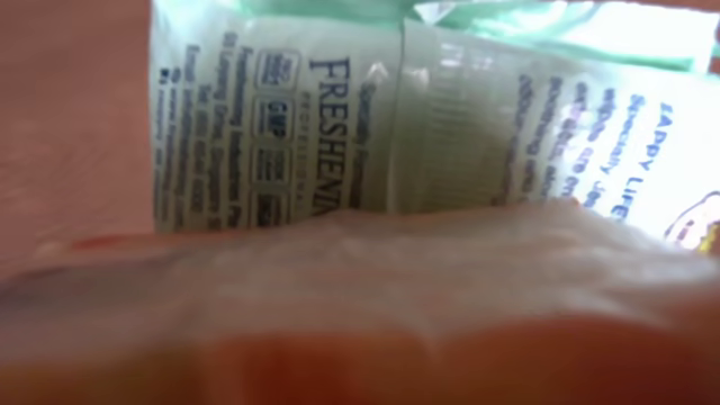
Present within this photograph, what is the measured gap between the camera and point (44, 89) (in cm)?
35.4

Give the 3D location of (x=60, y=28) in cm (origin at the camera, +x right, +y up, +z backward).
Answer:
(-29.4, 17.1, -35.4)

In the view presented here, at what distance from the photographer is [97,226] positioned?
360mm

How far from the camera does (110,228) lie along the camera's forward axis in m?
0.361

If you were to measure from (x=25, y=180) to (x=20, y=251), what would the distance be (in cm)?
7.0

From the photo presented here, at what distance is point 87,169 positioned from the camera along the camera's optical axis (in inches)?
14.10

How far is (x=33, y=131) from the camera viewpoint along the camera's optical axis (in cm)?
35.4

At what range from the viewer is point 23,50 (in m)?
0.352

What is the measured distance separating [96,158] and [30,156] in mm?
61

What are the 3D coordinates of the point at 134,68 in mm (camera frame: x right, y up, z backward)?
(-225, 135, -360)

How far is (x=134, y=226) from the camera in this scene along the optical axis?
14.27 inches

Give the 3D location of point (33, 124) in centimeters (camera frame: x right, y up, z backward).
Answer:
(-32.1, 7.8, -35.3)

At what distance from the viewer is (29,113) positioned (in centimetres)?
35.3

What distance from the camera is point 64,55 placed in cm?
35.5
